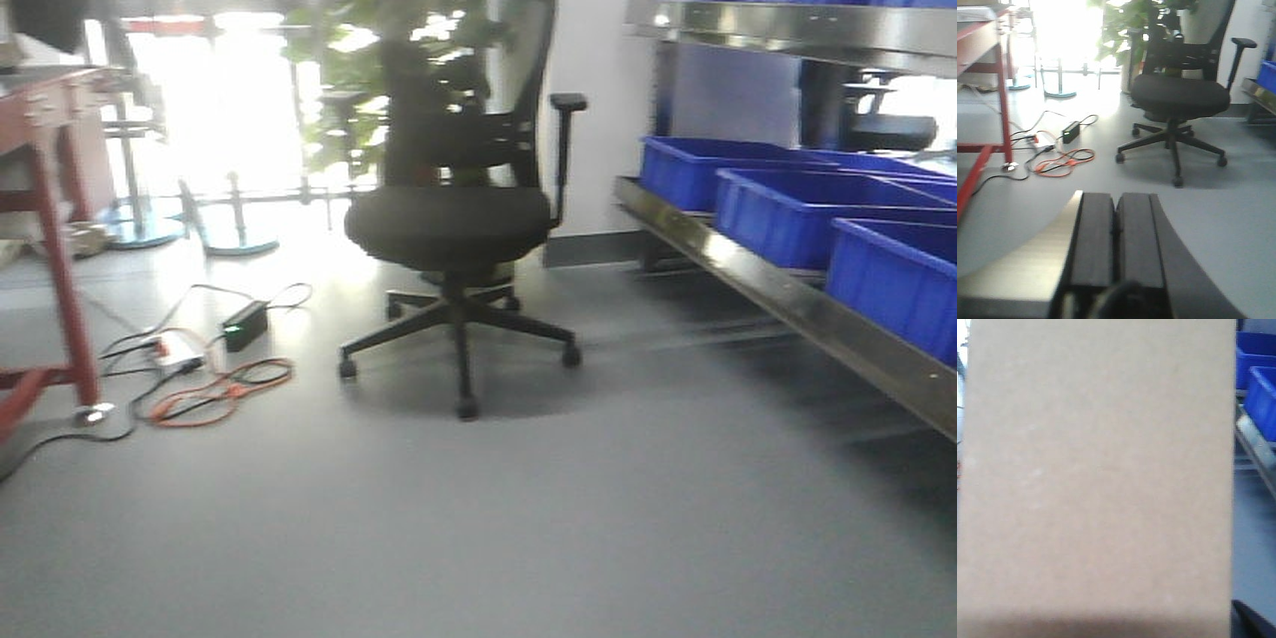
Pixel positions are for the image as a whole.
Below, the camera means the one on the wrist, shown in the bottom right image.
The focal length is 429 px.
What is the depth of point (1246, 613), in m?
0.098
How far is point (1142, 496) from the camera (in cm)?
7.8
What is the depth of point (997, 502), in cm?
7.8
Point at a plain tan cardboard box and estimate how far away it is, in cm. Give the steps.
Pixel: (1092, 519)
Edge pixels: (958, 524), (1230, 530)
Apparent size = sqrt((1230 - 958)**2 + (530 - 524)**2) = 272 px
Real size ~ 4.9 cm
Depth = focal length * real size / apparent size = 429 * 4.9 / 272 = 7.7 cm
